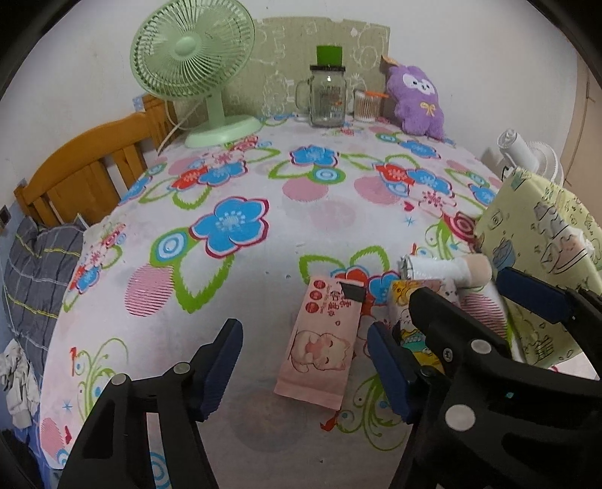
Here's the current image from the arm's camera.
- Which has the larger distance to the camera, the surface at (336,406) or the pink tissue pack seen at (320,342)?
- The pink tissue pack seen at (320,342) is the more distant one.
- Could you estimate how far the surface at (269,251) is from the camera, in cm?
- Roughly 19.7 cm from the viewpoint.
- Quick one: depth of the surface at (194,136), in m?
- Looks like 0.386 m.
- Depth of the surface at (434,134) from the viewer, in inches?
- 16.4 in.
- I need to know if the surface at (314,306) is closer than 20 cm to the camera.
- yes
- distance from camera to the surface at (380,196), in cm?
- 24.9 cm from the camera.
